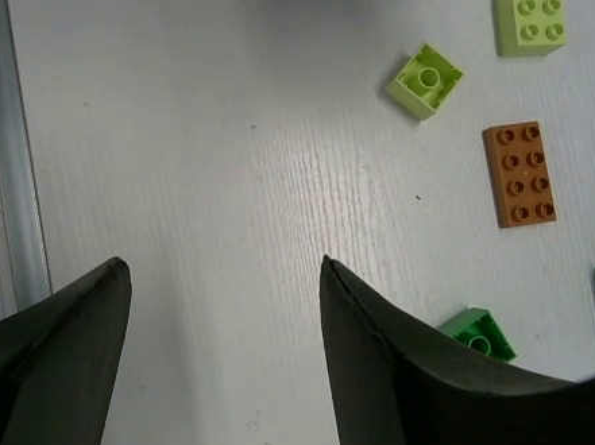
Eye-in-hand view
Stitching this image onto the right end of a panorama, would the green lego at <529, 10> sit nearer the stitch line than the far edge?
no
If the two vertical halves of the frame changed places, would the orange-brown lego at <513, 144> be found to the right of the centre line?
no
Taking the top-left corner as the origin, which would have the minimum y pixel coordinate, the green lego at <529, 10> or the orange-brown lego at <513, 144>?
the green lego
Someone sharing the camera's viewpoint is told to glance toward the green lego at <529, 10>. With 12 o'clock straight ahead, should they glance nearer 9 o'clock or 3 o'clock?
3 o'clock
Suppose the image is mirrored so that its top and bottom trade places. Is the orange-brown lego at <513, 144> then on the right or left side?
right
